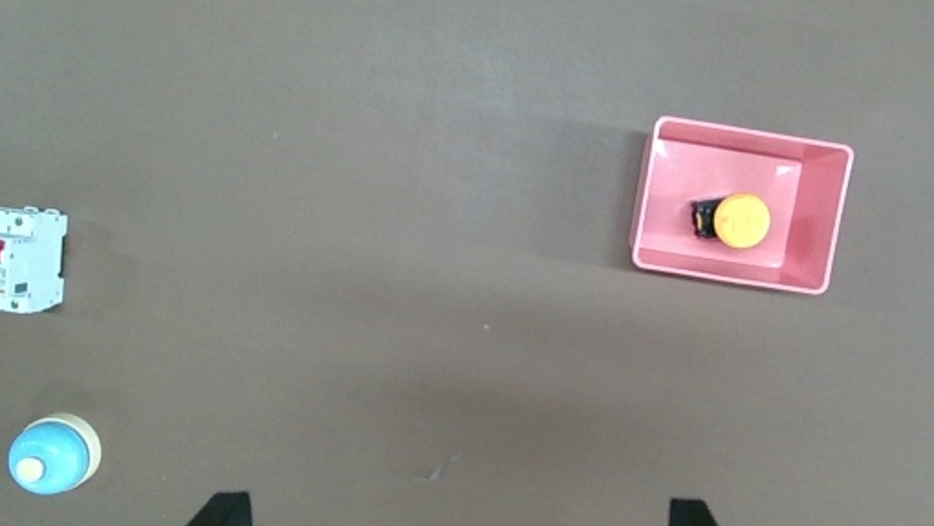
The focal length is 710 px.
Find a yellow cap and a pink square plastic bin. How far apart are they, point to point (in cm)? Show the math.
Yellow cap: pixel (742, 213), depth ≈ 49.6 cm
Pink square plastic bin: pixel (695, 162), depth ≈ 57.2 cm
Difference in the image plane ≈ 4.8 cm
Depth difference = 57.2 − 49.6 = 7.6 cm
Distance = √(difference in the image plane² + depth difference²) = √(4.8² + 7.6²) = 9.0 cm
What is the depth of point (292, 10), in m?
0.559
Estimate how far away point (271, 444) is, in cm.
59.8
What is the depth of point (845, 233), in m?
0.579
